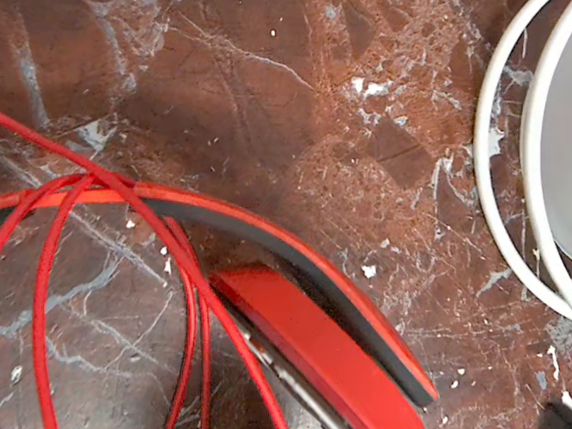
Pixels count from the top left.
Quick sanity check: the spot at pixel (534, 261) more than 500 millimeters out from the camera? Answer in JSON. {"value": false}
Quick sanity check: the spot at pixel (490, 9) more than 400 millimeters out from the camera? Answer in JSON. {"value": false}
Quick sanity check: the spot at pixel (513, 56) more than 140 millimeters out from the camera? Answer in JSON. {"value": true}
Quick sanity check: the spot at pixel (519, 179) more than 150 millimeters out from the camera? Answer in JSON. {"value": true}
